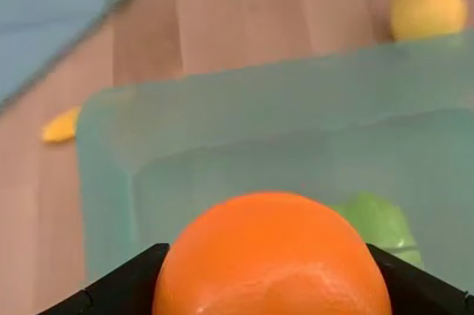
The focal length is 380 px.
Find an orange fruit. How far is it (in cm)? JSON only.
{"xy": [271, 308], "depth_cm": 6.8}
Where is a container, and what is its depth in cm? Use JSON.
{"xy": [447, 124], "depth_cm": 24.8}
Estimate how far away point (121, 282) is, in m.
0.078
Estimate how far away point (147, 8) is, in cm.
28.1
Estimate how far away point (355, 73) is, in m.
0.205
